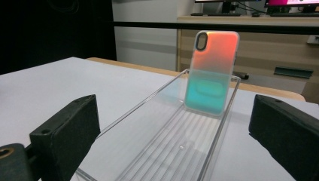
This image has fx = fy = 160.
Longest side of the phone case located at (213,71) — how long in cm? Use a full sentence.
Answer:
From one end to the other, the phone case located at (213,71) is roughly 14.7 cm.
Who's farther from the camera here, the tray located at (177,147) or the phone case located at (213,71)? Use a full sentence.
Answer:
Ranking the tray located at (177,147) and the phone case located at (213,71) by depth, the farther comes out as the phone case.
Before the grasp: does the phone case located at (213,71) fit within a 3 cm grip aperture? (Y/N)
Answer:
N
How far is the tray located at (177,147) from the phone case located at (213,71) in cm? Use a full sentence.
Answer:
The straight-line distance between the tray located at (177,147) and the phone case located at (213,71) is 14.6 cm.
